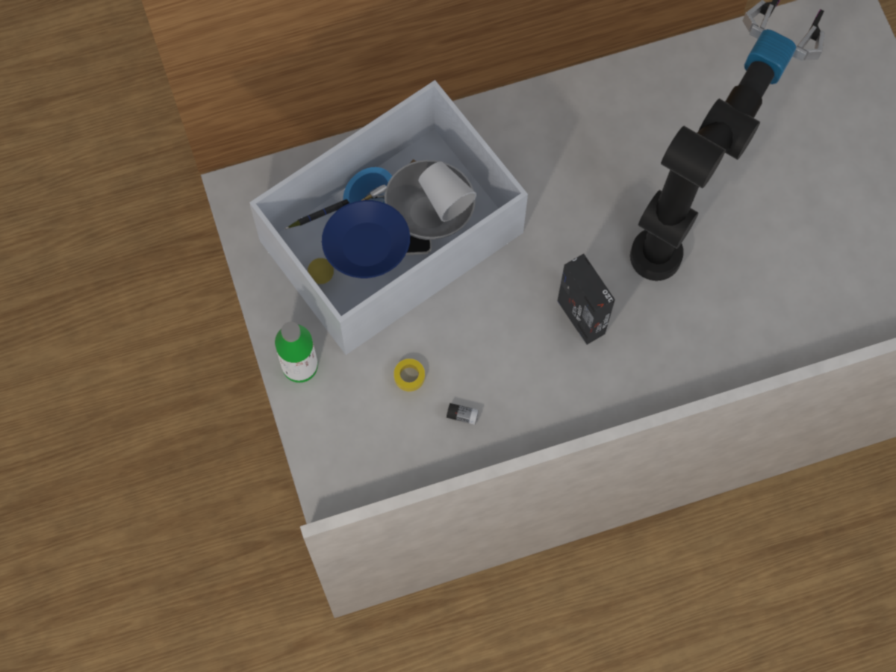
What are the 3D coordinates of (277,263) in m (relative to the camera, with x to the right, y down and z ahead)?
(-0.296, -0.125, 2.911)

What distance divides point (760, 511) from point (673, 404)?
0.754m

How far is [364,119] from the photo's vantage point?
147.61 inches

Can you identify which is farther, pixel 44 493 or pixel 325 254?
pixel 44 493

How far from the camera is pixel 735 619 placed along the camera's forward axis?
342.1 centimetres

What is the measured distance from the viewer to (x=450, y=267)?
283.2 cm

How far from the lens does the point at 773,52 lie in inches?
104.64

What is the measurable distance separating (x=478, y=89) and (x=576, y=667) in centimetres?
130.6

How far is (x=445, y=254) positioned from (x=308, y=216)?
0.864ft

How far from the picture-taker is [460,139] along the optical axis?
2.891 metres

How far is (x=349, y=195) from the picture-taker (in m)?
2.894

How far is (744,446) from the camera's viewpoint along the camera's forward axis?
311.7 centimetres

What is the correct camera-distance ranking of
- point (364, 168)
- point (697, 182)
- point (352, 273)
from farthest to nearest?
point (364, 168) → point (352, 273) → point (697, 182)

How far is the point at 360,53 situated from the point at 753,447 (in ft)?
3.731

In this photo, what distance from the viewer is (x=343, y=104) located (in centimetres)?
364.9

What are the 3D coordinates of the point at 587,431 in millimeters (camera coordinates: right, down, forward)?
(234, 160, 2819)

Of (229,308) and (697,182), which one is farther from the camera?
(229,308)

